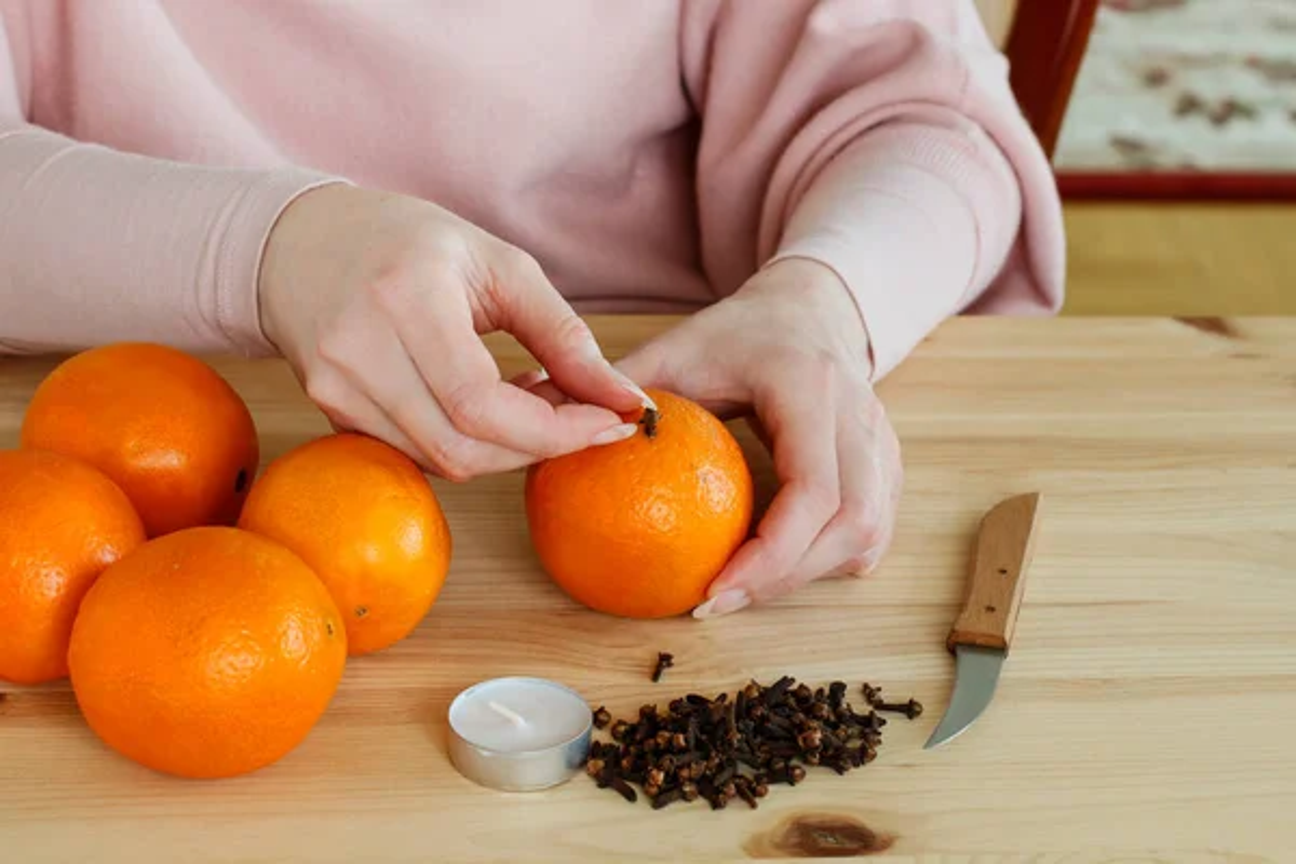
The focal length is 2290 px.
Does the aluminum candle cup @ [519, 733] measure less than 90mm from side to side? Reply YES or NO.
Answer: YES
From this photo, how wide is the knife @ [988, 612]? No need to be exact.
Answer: Just about 17mm.
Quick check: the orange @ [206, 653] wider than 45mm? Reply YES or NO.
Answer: YES
